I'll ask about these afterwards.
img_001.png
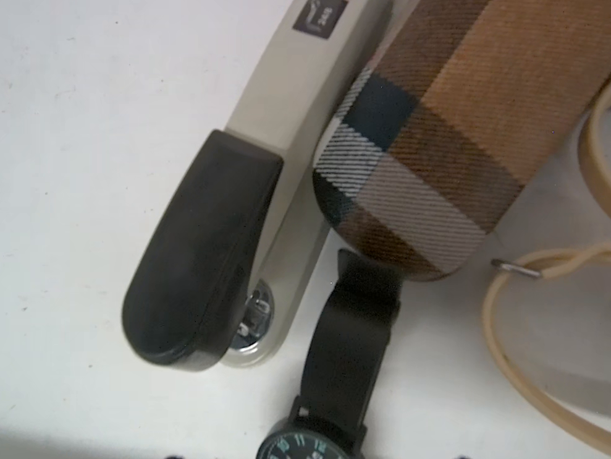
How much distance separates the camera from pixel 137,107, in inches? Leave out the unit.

7.9

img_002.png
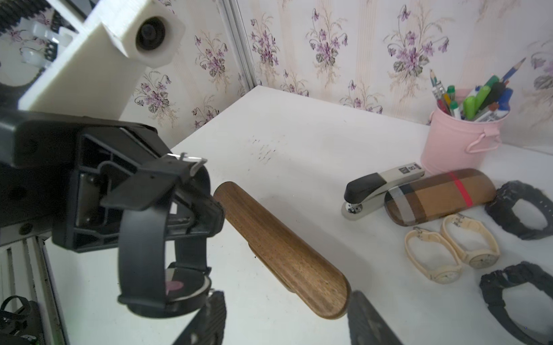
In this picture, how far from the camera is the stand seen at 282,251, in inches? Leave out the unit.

11.1

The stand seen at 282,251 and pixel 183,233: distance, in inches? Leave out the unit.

6.8

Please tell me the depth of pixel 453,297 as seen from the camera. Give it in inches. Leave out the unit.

10.9

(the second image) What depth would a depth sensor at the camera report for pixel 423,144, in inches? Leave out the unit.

18.1

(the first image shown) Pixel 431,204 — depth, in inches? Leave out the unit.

4.8

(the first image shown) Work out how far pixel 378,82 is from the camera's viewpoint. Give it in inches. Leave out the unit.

5.0

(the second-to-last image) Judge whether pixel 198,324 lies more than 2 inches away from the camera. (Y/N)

Y

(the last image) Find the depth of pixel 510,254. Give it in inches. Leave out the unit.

11.6

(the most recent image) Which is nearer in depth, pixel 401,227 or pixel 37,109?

pixel 37,109

